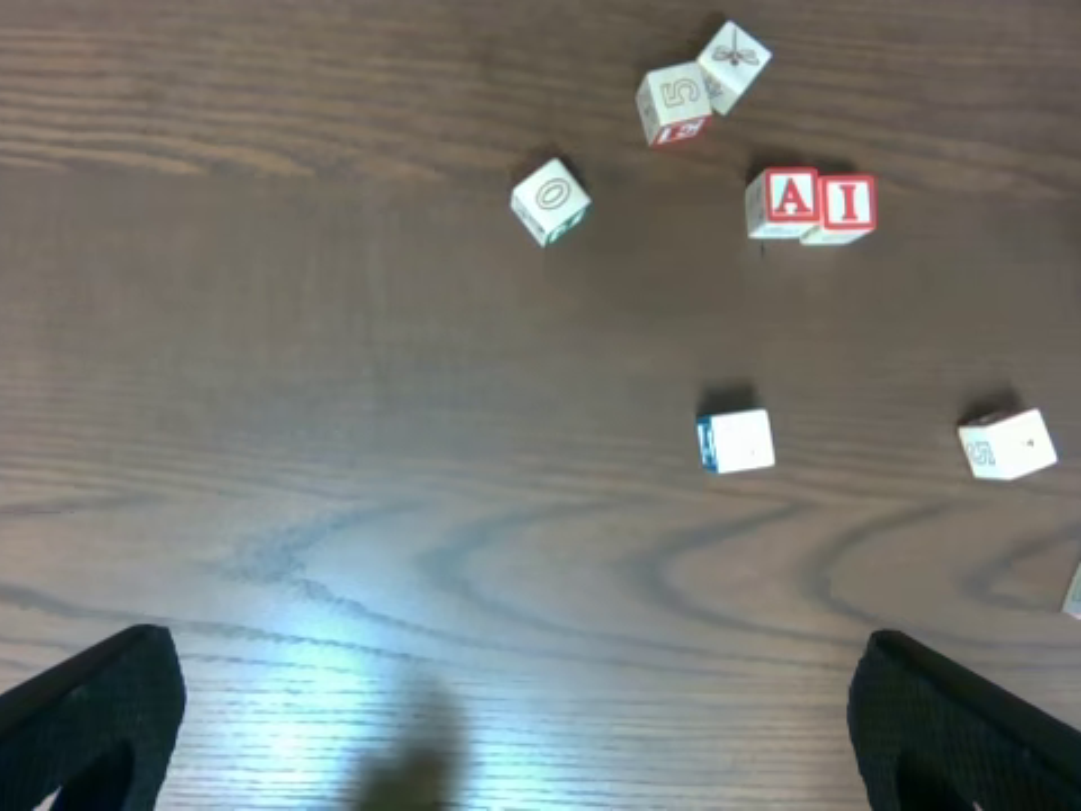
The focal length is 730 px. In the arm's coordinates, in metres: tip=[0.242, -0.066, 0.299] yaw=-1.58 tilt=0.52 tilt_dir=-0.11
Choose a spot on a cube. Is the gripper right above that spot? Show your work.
Cube: pixel (672, 100)
Going straight down, the gripper lands at: (475, 503)
Offset right in the image ≈ 0.101 m
Offset up in the image ≈ 0.216 m
Image right, in the arm's axes = (cos(yaw), sin(yaw)) = (cos(-1.58), sin(-1.58)) = (-0.009, -1.000)
Image up, in the arm's axes = (-sin(yaw), cos(yaw)) = (1.000, -0.009)
Move = offset right · image right + offset up · image up = 0.101 · (-0.009, -1.000) + 0.216 · (1.000, -0.009) = (0.215, -0.103) m
New position = tip + move = (0.242, -0.066) + (0.215, -0.103) = (0.457, -0.169) m
Length of the move = √(0.215² + (-0.103)²) = 0.238 m
Lined up (within 0.02 m)? 0.238 ≥ 0.02, so no
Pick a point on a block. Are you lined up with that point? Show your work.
Block: pixel (546, 199)
Going straight down, the gripper lands at: (475, 503)
Offset right in the image ≈ 0.035 m
Offset up in the image ≈ 0.160 m
Image right, in the arm's axes = (cos(yaw), sin(yaw)) = (cos(-1.58), sin(-1.58)) = (-0.009, -1.000)
Image up, in the arm's axes = (-sin(yaw), cos(yaw)) = (1.000, -0.009)
Move = offset right · image right + offset up · image up = 0.035 · (-0.009, -1.000) + 0.160 · (1.000, -0.009) = (0.160, -0.036) m
New position = tip + move = (0.242, -0.066) + (0.160, -0.036) = (0.402, -0.102) m
Length of the move = √(0.160² + (-0.036)²) = 0.164 m
Lined up (within 0.02 m)? 0.164 ≥ 0.02, so no
